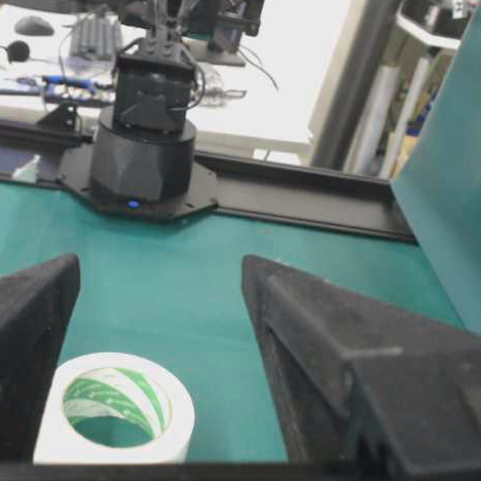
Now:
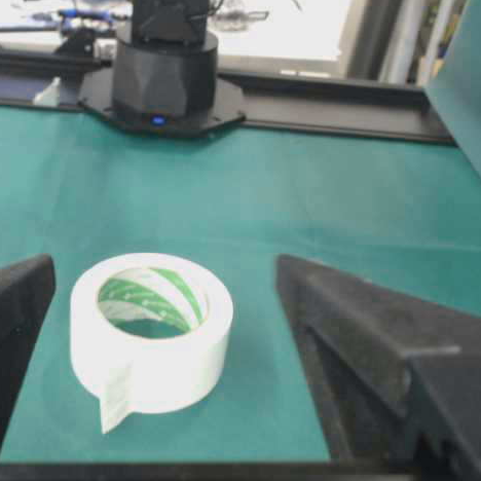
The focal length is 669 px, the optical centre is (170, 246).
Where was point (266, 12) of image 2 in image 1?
[244, 91]
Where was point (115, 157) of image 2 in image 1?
[89, 239]
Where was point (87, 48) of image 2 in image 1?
[69, 122]
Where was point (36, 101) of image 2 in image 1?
[15, 176]
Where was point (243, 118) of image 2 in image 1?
[215, 205]
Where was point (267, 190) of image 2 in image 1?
[235, 282]
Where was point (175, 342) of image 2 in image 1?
[136, 453]
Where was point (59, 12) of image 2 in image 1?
[43, 78]
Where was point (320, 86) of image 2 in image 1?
[291, 175]
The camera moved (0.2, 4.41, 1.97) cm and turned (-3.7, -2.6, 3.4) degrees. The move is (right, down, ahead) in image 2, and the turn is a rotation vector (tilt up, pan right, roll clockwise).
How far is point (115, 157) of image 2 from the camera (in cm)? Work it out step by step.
Match in image 1: (89, 239)
Lens distortion: small
Corrected for the turn = (89, 239) rotated by (3.7, 2.6, -3.4) degrees = (118, 200)
Parallax in y = 200 − 157 = 43 px
Pixels from centre = 200 − 246 = -46 px
Depth = (focal length × move down − pixels from centre × move ahead) ÷ parallax = (669 × 4.41 − (-46) × 1.97) ÷ 43 = (2950.29 − (-90.62)) ÷ 43 = 3040.91 ÷ 43 = 70.7 cm
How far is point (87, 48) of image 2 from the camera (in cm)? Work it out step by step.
Match in image 1: (69, 122)
Lens distortion: small
Corrected for the turn = (69, 122) rotated by (3.7, 2.6, -3.4) degrees = (90, 83)
Parallax in y = 83 − 48 = 35 px
Pixels from centre = 83 − 246 = -163 px
Depth = (focal length × move down − pixels from centre × move ahead) ÷ parallax = (669 × 4.41 − (-163) × 1.97) ÷ 35 = (2950.29 − (-321.11)) ÷ 35 = 3271.4 ÷ 35 = 93.5 cm
